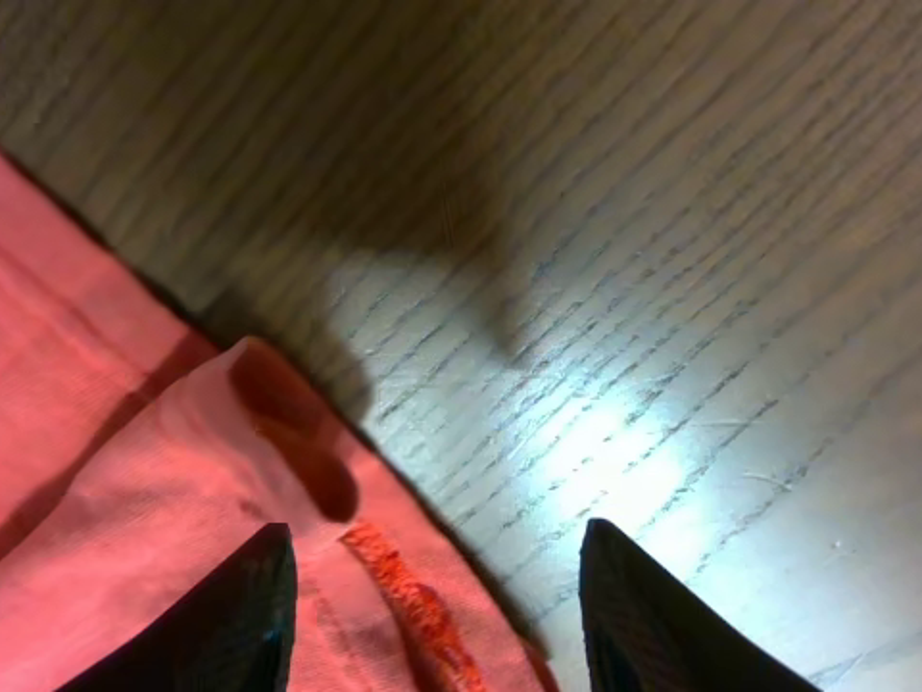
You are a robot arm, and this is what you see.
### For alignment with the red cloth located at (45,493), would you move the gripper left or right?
Left

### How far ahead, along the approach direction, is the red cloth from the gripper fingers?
~30 mm

